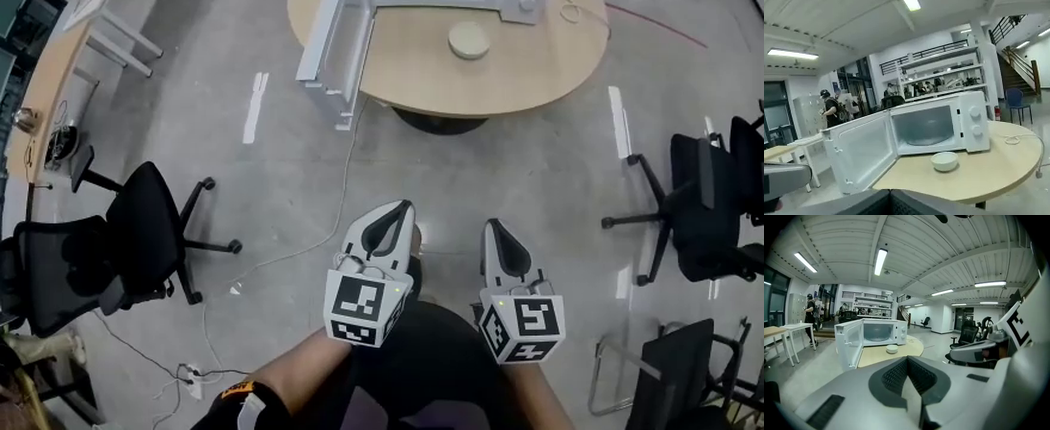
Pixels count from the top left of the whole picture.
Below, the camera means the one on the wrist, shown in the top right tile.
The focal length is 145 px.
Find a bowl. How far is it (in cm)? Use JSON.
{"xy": [946, 163], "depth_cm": 48.5}
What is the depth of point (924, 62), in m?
3.385
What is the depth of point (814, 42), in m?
2.813
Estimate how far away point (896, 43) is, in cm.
379.2
